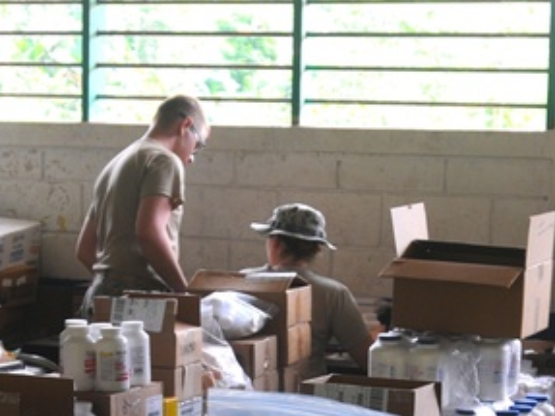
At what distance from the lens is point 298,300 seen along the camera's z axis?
430 centimetres

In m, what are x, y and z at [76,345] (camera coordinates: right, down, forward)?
(-0.51, 0.35, 3.35)

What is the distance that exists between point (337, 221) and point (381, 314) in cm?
63

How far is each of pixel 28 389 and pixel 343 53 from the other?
2816 millimetres

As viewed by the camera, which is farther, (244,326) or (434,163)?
(434,163)

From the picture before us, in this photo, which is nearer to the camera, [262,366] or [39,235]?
[262,366]

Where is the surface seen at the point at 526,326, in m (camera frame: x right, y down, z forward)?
(0.69, 0.33, 3.65)

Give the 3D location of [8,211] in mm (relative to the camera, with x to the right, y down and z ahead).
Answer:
(-1232, 17, 6045)

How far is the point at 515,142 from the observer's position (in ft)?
17.4

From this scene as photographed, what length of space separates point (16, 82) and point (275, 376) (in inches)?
100

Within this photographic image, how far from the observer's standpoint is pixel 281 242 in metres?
4.67

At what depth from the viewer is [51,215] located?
235 inches

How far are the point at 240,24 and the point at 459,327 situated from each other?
244cm

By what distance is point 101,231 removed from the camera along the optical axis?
5.02m

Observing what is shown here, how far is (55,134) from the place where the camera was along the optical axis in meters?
5.93

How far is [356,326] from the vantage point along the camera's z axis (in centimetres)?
457

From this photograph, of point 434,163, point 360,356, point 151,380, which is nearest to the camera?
point 151,380

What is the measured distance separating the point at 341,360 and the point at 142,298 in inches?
47.8

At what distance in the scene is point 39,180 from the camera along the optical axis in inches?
235

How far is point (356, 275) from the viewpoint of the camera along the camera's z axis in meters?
5.54

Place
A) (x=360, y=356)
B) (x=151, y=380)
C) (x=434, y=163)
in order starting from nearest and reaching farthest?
(x=151, y=380)
(x=360, y=356)
(x=434, y=163)

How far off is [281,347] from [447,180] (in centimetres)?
148

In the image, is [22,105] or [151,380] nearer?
[151,380]
